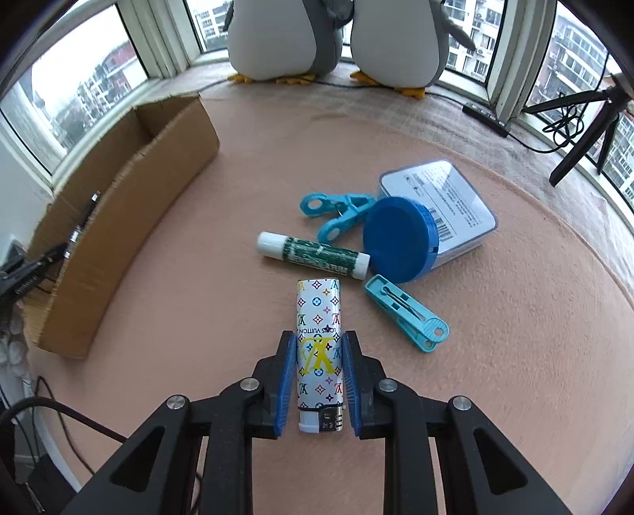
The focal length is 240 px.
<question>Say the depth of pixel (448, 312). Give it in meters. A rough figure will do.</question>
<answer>0.14 meters</answer>
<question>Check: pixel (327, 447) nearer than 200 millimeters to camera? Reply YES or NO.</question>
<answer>YES</answer>
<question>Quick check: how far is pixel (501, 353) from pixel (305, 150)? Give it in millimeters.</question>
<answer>227 millimeters</answer>
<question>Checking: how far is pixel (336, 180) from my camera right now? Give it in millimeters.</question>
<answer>183 millimeters</answer>
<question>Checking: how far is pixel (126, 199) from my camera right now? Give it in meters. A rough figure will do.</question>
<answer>0.14 meters</answer>
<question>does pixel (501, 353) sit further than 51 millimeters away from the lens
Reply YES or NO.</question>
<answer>YES</answer>
